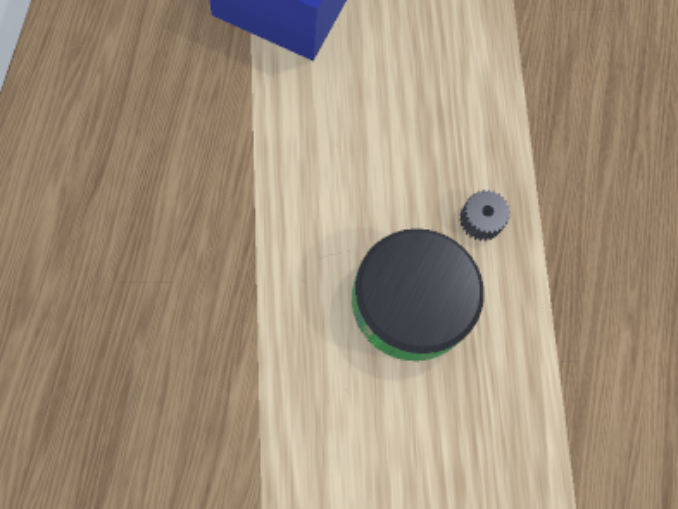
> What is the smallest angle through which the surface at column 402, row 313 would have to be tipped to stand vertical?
90°
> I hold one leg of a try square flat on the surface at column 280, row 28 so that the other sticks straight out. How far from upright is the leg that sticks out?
90°
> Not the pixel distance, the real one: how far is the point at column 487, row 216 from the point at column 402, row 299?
10 centimeters
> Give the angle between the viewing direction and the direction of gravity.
19°
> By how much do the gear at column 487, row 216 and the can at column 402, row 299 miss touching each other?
2 centimeters
